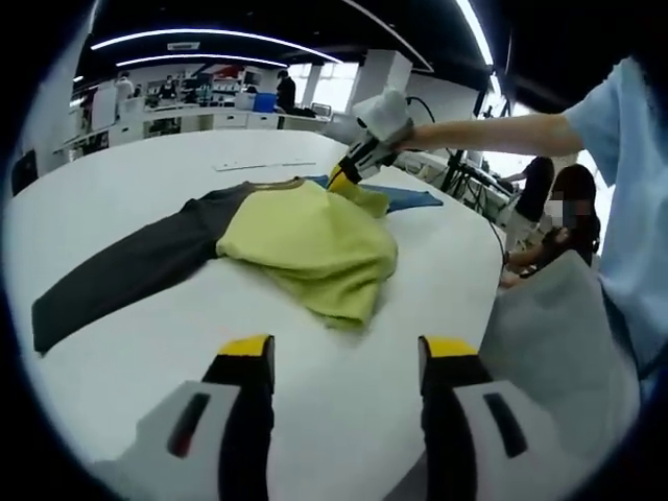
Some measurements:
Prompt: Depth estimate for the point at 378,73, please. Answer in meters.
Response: 3.362

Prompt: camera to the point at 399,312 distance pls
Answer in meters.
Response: 0.232

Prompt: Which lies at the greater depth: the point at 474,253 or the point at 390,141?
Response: point at 474,253

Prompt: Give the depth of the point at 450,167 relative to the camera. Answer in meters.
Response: 0.965

